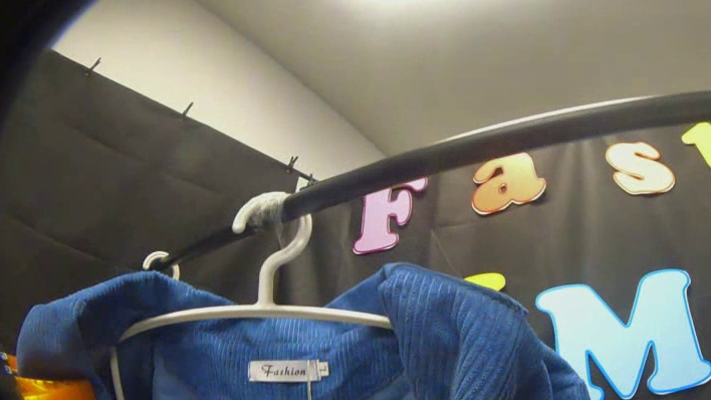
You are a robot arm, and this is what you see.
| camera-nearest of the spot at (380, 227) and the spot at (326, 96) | spot at (380, 227) |
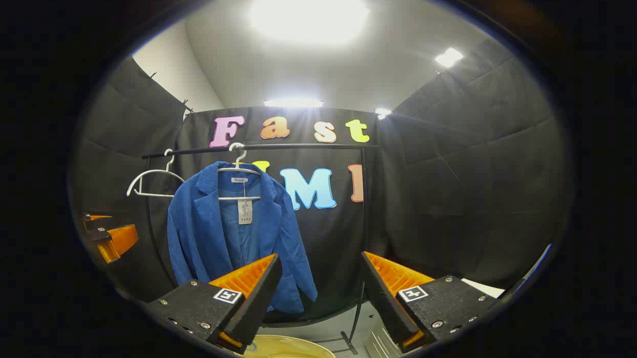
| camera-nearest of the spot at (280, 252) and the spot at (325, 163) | spot at (280, 252) |
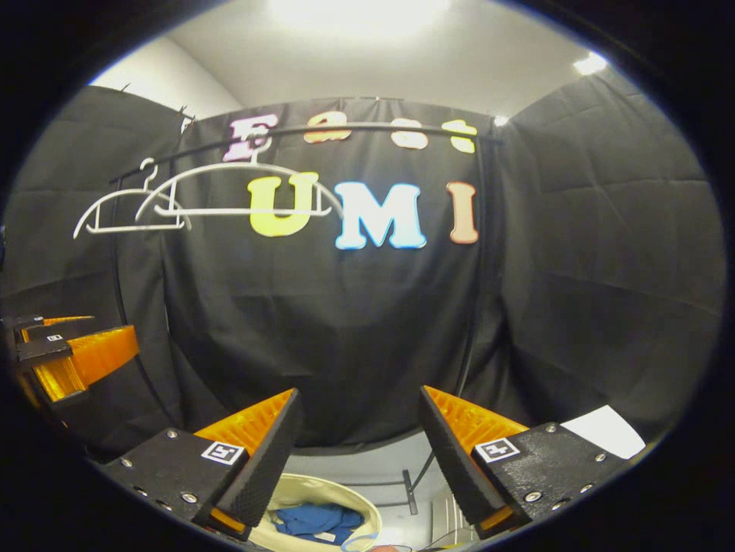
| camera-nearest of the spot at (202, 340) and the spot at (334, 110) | spot at (202, 340) |
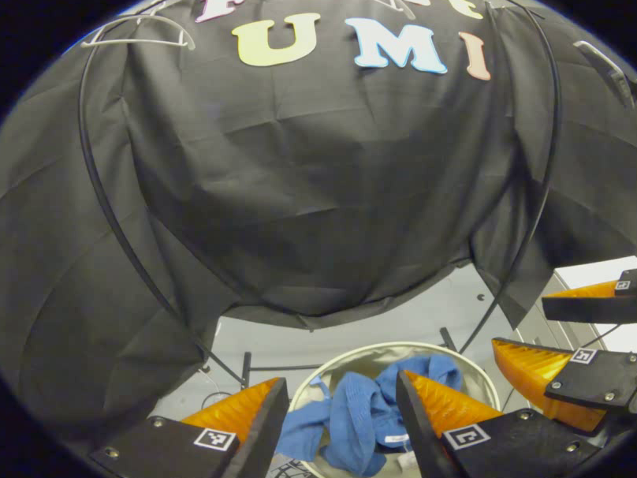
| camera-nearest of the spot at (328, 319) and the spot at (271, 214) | spot at (271, 214) |
